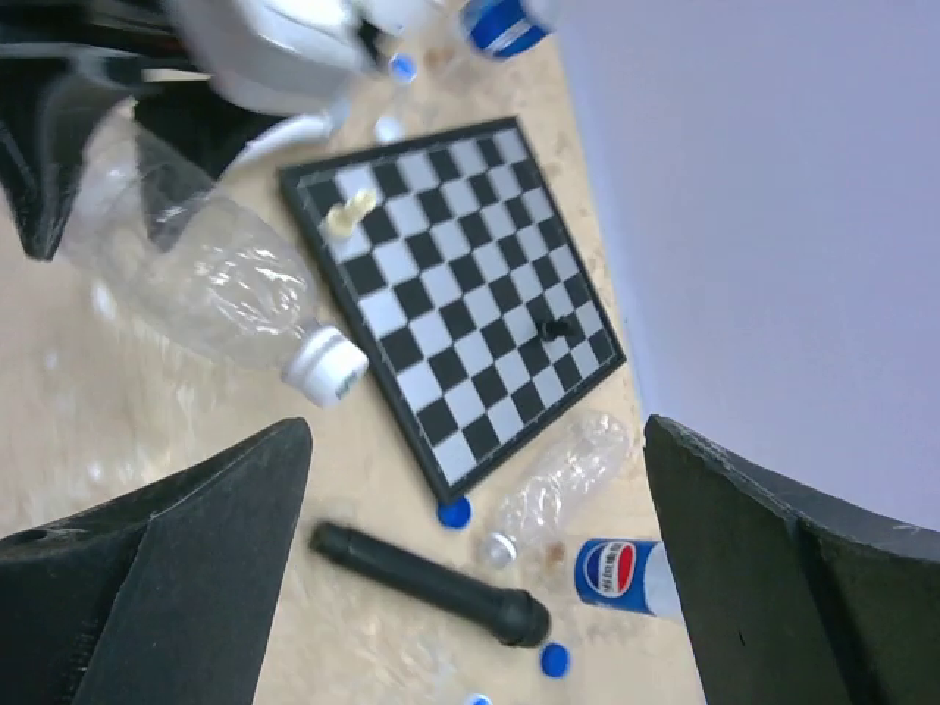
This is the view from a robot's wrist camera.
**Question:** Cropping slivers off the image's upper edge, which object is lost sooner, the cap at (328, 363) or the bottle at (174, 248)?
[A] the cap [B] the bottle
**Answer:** B

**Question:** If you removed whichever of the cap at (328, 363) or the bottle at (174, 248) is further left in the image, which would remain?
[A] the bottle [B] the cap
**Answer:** B

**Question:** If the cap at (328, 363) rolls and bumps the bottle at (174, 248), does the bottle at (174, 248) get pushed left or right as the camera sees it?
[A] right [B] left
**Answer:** B

